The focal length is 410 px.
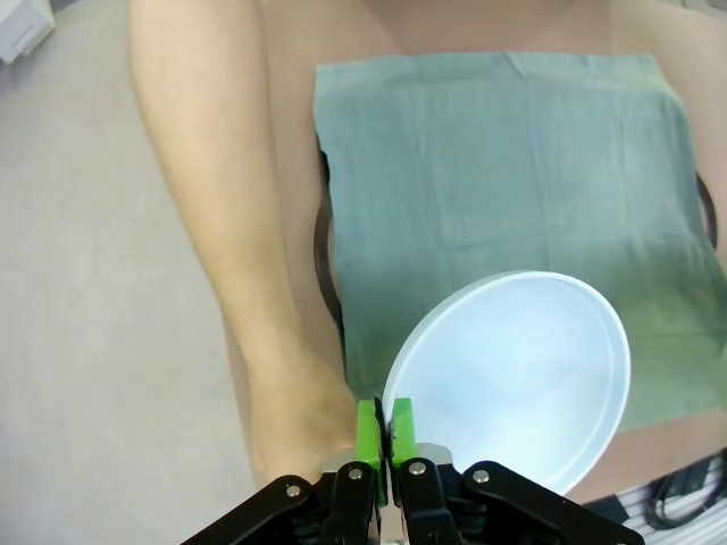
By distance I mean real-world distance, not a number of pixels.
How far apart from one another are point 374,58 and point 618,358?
346 millimetres

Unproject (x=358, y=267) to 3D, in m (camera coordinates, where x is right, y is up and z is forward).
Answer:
(0.001, 0.013, 0.372)

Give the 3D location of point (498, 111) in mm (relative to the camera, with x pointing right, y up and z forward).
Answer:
(138, 166, 365)

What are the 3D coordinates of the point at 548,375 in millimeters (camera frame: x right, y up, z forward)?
(82, -40, 162)

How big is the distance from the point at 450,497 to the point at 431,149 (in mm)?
327

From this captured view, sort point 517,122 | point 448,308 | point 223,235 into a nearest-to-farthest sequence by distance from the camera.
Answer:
point 448,308 → point 223,235 → point 517,122

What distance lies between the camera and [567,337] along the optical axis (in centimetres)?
15.6

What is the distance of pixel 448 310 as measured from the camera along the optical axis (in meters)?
0.137

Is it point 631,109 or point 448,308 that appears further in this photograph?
point 631,109

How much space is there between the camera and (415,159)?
366mm

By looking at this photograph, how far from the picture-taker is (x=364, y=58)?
0.368 metres

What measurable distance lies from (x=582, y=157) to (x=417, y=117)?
0.589ft

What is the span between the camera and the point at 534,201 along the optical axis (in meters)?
0.373

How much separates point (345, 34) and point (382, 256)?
22.9 centimetres

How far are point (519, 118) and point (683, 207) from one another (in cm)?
26.0

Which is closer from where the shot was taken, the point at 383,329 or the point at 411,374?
the point at 411,374

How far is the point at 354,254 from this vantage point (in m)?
0.372

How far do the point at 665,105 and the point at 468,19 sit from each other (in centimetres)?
28.0

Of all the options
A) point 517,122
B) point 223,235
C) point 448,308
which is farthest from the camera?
point 517,122

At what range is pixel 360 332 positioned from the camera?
0.375m

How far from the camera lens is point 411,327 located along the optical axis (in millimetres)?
376

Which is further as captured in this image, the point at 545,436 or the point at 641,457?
the point at 641,457

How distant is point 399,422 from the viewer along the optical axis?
0.125 m
